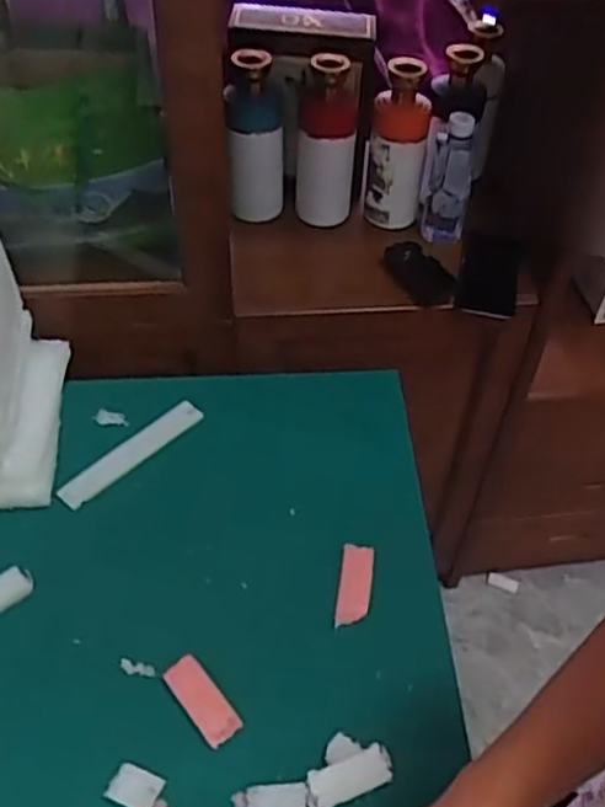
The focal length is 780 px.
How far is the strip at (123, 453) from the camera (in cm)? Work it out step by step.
Edge pixels: (62, 502), (195, 407)
Actual size ≈ 17.9 cm
Size in the image = √((195 - 62)² + (502 - 407)²) = 163 px
Depth = focal length · actual size / size in the image = 780 · 17.9 / 163 = 85.7 cm
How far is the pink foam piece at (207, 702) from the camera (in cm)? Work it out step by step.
Edge pixels: (175, 662), (230, 739)
Actual size ≈ 8.3 cm
Size in the image = √((230 - 175)² + (739 - 662)²) = 95 px
Depth = focal length · actual size / size in the image = 780 · 8.3 / 95 = 68.1 cm
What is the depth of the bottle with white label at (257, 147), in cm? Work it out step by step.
Edge pixels: (254, 48), (254, 223)
Actual size ≈ 22.9 cm
Size in the image = 223 - 48 = 175 px
Depth = focal length · actual size / size in the image = 780 · 22.9 / 175 = 102.1 cm
